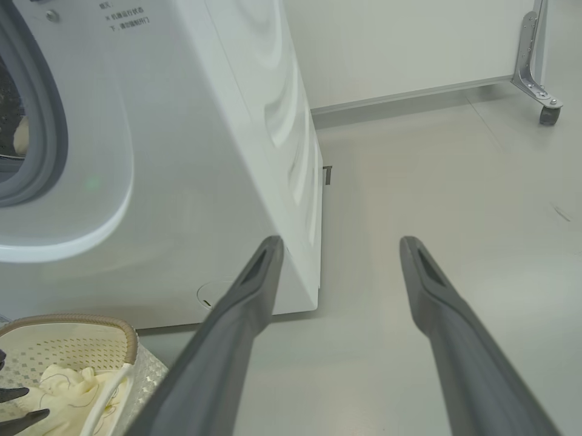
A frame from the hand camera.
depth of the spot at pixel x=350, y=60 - 0.857 m
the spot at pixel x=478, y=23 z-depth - 0.755 m
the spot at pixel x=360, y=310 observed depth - 0.486 m
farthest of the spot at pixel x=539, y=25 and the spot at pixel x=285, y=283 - the spot at pixel x=539, y=25
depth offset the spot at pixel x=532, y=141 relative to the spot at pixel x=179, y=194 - 0.364 m
